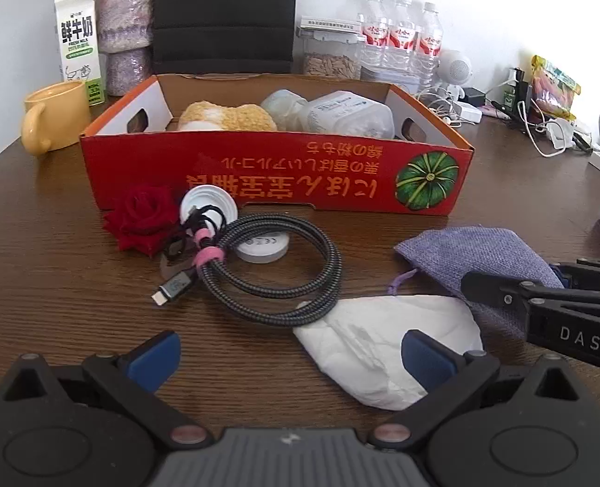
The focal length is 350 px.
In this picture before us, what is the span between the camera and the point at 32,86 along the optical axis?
584mm

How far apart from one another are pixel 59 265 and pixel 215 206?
13.0 cm

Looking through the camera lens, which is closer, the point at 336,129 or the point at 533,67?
the point at 336,129

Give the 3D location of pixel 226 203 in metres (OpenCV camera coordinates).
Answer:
(-0.052, -0.028, 0.240)

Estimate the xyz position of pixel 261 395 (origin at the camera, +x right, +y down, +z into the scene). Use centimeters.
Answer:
(-1.9, 7.6, 16.1)

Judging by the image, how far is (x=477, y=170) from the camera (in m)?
0.411

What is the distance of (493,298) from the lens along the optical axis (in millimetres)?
180

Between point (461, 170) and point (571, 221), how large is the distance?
0.221m

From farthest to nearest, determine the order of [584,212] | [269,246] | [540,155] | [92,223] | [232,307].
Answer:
1. [540,155]
2. [584,212]
3. [92,223]
4. [269,246]
5. [232,307]

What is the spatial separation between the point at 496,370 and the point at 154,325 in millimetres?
176

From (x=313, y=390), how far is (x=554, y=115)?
3.146 ft

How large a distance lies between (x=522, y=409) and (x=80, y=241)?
0.287 meters

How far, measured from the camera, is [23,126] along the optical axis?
0.974ft

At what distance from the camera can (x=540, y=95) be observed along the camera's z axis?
67.4cm

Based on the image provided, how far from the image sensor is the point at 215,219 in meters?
0.223

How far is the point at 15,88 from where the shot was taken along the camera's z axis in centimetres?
57.4

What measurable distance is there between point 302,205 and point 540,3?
874 mm

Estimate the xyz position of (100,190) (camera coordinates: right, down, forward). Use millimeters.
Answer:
(-166, -45, 254)

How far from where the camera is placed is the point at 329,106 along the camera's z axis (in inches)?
12.49

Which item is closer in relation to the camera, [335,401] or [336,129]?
[335,401]

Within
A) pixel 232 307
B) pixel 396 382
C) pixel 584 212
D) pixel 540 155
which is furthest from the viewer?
pixel 540 155

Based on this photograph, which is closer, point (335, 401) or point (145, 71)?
point (335, 401)

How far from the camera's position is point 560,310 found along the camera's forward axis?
0.118 meters
